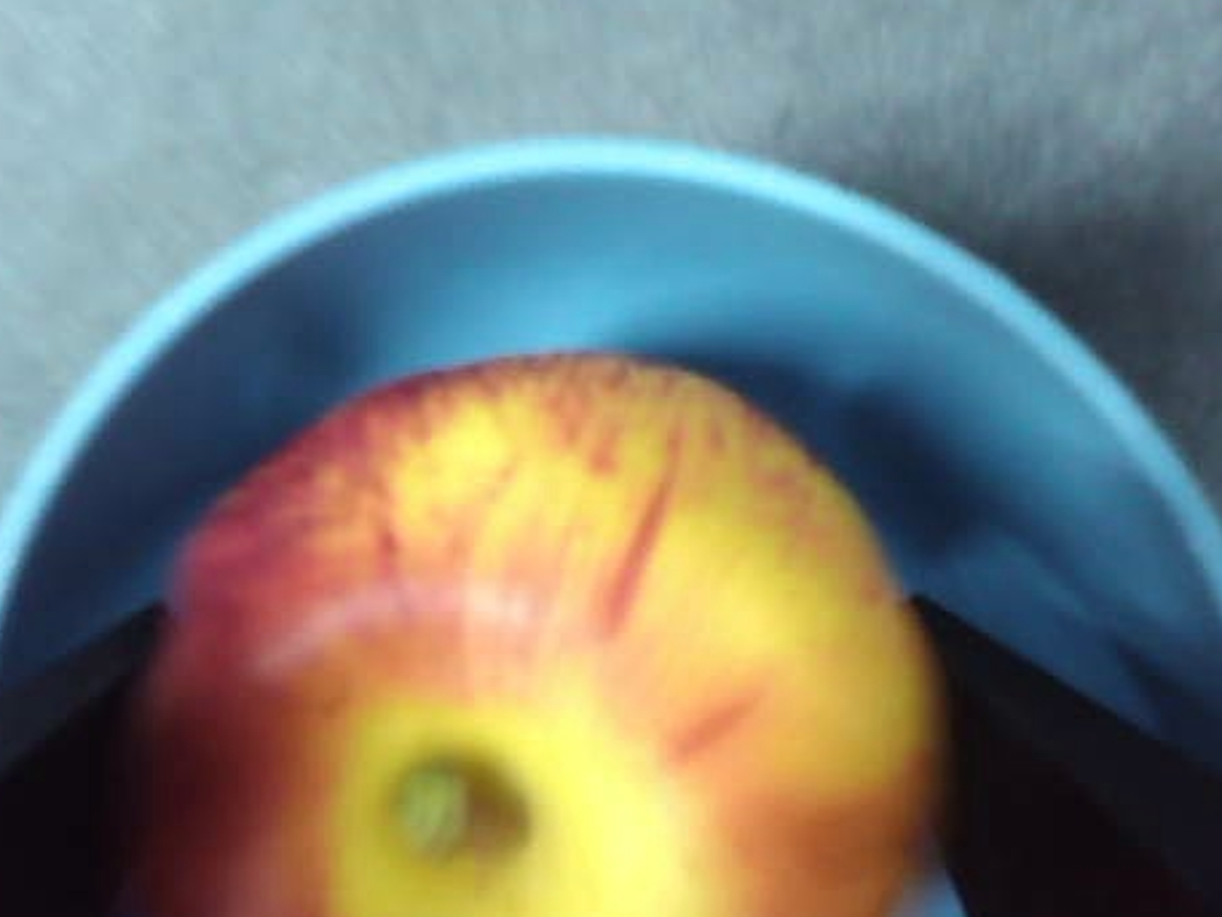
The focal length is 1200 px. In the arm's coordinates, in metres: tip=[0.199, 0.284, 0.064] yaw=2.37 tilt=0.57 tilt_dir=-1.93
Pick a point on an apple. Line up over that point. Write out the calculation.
Apple: pixel (537, 695)
Spot straight below the gripper: (548, 640)
Error right in the picture ≈ 0.008 m
Error up in the picture ≈ 0.000 m
Picture right, in the arm's axes = (cos(yaw), sin(yaw)) = (cos(2.37), sin(2.37)) = (-0.717, 0.697)
Picture up, in the arm's axes = (-sin(yaw), cos(yaw)) = (-0.697, -0.717)
Move = error right * picture right + error up * picture up = 0.008 * (-0.717, 0.697) + 0.000 * (-0.697, -0.717) = (-0.006, 0.006) m
Target = tip + move = (0.199, 0.284) + (-0.006, 0.006) = (0.193, 0.290) m
Length of the move = sqrt((-0.006)^2 + 0.006^2) = 0.008 m
Lined up before moving (within 0.02 m)? 0.008 < 0.02, so yes
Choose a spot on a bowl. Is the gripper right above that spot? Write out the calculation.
Bowl: pixel (1014, 475)
Spot straight below the gripper: (548, 640)
Error right in the picture ≈ 0.045 m
Error up in the picture ≈ 0.017 m
Picture right, in the arm's axes = (cos(yaw), sin(yaw)) = (cos(2.37), sin(2.37)) = (-0.717, 0.697)
Picture up, in the arm's axes = (-sin(yaw), cos(yaw)) = (-0.697, -0.717)
Move = error right * picture right + error up * picture up = 0.045 * (-0.717, 0.697) + 0.017 * (-0.697, -0.717) = (-0.044, 0.019) m
Target = tip + move = (0.199, 0.284) + (-0.044, 0.019) = (0.155, 0.303) m
Length of the move = sqrt((-0.044)^2 + 0.019^2) = 0.048 m
Lined up (within 0.02 m)? 0.048 >= 0.02, so no
